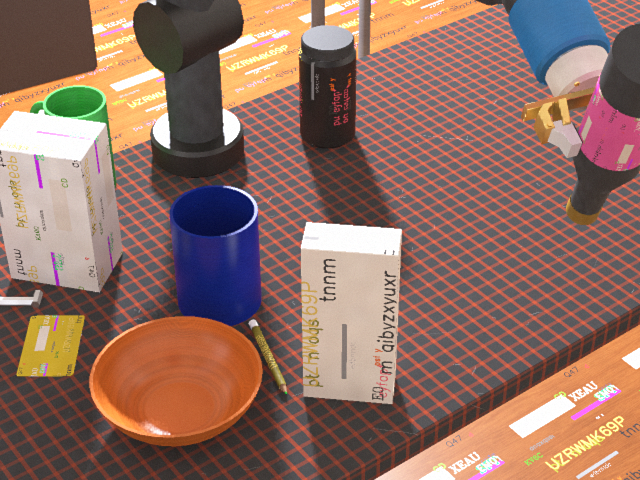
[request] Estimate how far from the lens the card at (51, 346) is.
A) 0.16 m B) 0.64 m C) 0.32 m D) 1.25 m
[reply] D)
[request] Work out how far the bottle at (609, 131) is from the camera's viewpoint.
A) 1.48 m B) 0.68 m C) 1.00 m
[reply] C)
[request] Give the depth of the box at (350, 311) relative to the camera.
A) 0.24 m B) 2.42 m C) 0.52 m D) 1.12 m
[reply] D)
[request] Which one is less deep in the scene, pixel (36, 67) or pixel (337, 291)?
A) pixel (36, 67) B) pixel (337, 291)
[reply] B)
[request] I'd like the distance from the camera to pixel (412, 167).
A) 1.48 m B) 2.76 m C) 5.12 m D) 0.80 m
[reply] A)
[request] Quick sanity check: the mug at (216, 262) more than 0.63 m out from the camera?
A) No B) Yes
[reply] B)
